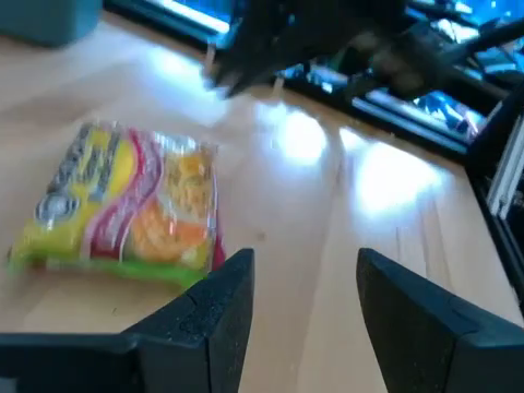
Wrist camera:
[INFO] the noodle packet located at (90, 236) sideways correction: 9.9 cm left
